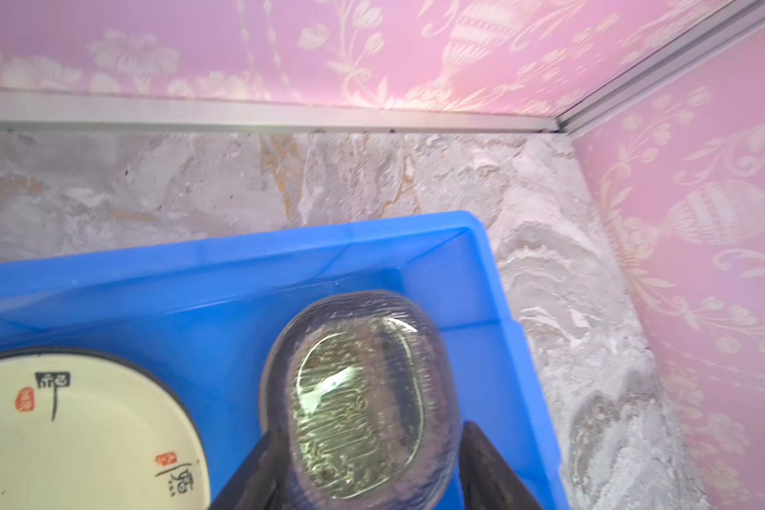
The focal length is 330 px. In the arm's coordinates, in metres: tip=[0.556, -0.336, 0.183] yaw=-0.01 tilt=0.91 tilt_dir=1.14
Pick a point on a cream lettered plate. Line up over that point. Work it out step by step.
Cream lettered plate: pixel (53, 452)
Spot straight below the gripper: (271, 408)
Error right in the picture ≈ -0.099 m
Error up in the picture ≈ -0.015 m
Picture right, in the arm's axes = (cos(yaw), sin(yaw)) = (cos(-0.01), sin(-0.01)) = (1.000, -0.010)
Picture up, in the arm's axes = (-sin(yaw), cos(yaw)) = (0.010, 1.000)
Move = error right * picture right + error up * picture up = -0.099 * (1.000, -0.010) + (-0.015) * (0.010, 1.000) = (-0.099, -0.014) m
New position = tip + move = (0.556, -0.336) + (-0.099, -0.014) = (0.457, -0.350) m
Length of the move = sqrt((-0.099)^2 + (-0.014)^2) = 0.100 m
Lined up already (within 0.02 m)? 0.100 >= 0.02, so no
